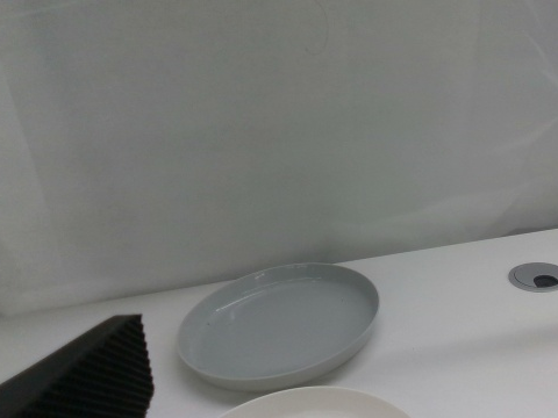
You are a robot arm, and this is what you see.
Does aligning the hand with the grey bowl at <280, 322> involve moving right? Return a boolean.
False

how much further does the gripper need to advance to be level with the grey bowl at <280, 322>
336 mm.

